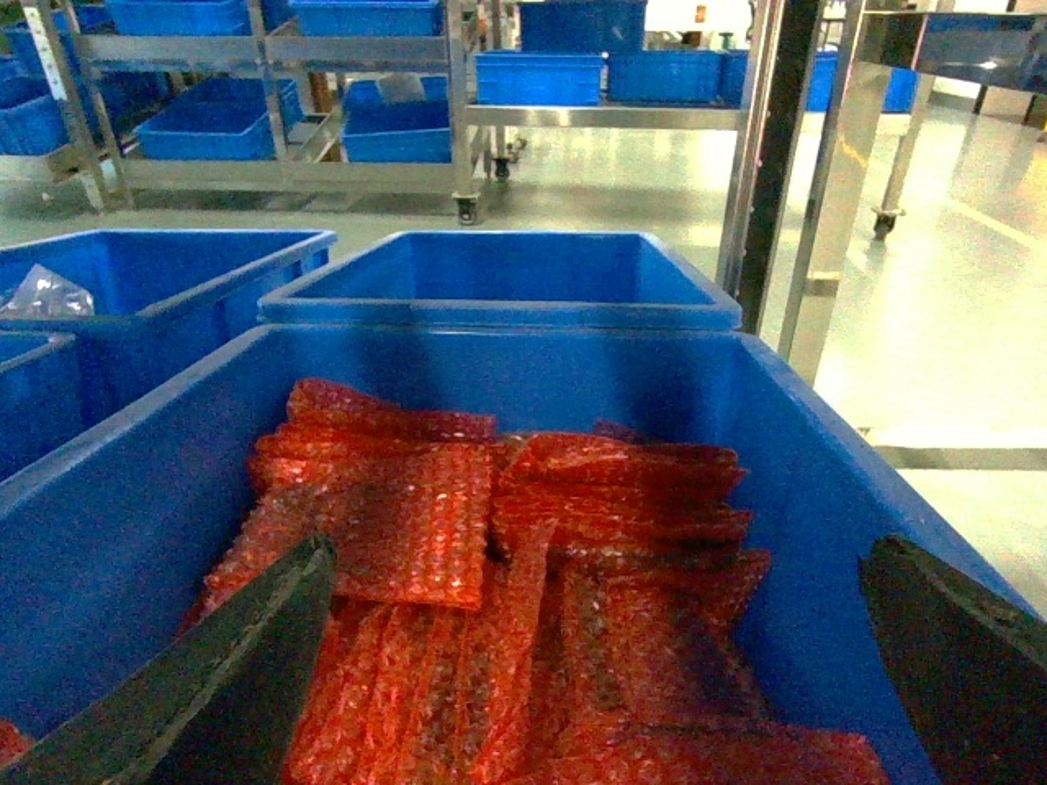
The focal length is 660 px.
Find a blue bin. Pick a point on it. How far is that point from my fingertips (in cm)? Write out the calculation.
Where the fingertips would meet: at (592, 555), depth ≈ 10.1 cm
Blue bin: at (434, 278), depth ≈ 89.5 cm
Ahead = object depth − fingertip depth = 89.5 − 10.1 = 79.4 cm
Right of the fingertips ≈ -14.3 cm
Down from the fingertips ≈ -19.7 cm
Straight-line distance = √(ahead² + right² + down²) = √(79.4² + (-14.3)² + (-19.7)²) = 83.0 cm
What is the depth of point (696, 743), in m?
0.225
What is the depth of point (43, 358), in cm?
41.8
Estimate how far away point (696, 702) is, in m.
0.289
